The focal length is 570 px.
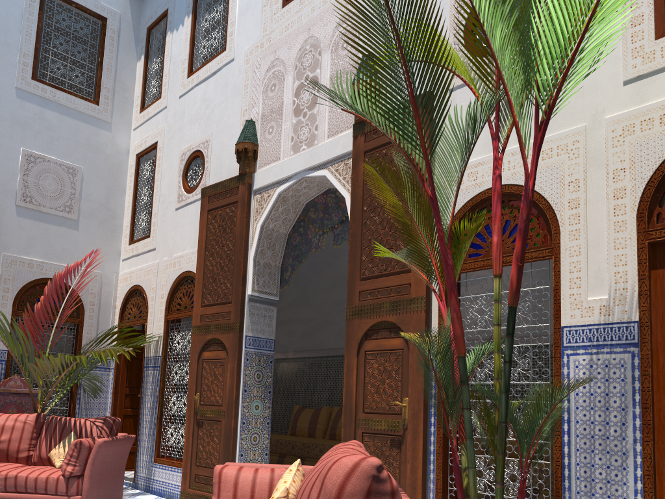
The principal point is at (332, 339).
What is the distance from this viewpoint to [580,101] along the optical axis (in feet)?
8.32

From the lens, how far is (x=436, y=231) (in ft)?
7.23

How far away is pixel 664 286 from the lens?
223 cm

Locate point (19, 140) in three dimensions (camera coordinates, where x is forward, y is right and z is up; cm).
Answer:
(529, -291, 185)

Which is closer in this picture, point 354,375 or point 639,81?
point 639,81

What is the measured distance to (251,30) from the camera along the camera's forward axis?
4.57 metres

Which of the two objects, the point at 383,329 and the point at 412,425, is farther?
the point at 383,329

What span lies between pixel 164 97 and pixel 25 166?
146cm

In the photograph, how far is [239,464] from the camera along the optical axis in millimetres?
2477

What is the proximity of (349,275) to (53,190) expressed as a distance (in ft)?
12.0

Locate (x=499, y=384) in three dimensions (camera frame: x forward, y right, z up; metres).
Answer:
(1.97, 0.58, -0.16)

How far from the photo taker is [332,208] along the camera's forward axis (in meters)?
4.04

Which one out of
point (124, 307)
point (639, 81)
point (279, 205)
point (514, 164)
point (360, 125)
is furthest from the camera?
point (124, 307)

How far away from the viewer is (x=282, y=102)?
4144mm

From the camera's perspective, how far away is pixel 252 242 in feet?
13.8

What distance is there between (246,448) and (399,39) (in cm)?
302

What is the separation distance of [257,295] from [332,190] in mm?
935

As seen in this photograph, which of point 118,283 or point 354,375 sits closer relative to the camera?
point 354,375

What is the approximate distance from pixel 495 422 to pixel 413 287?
3.93 feet

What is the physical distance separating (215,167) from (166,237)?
2.92 feet

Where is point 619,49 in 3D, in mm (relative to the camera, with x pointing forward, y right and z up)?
(2438, 1229, 1244)

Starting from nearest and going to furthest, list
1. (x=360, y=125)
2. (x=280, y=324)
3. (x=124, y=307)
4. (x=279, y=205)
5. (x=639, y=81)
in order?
(x=639, y=81) → (x=360, y=125) → (x=279, y=205) → (x=124, y=307) → (x=280, y=324)

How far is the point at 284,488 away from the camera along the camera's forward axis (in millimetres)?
1543
